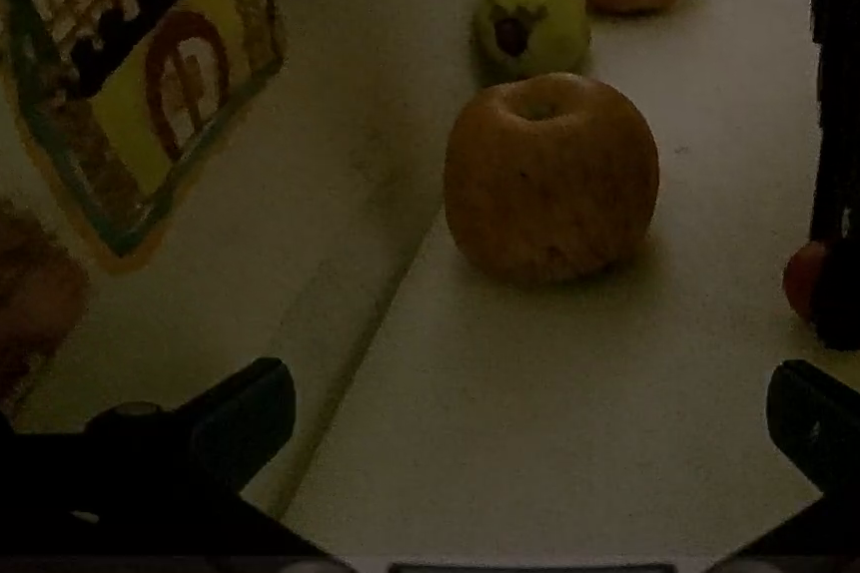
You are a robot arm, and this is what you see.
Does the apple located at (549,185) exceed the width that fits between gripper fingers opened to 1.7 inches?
yes
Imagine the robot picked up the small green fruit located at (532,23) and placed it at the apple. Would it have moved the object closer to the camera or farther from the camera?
closer
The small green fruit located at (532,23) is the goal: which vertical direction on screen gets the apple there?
up
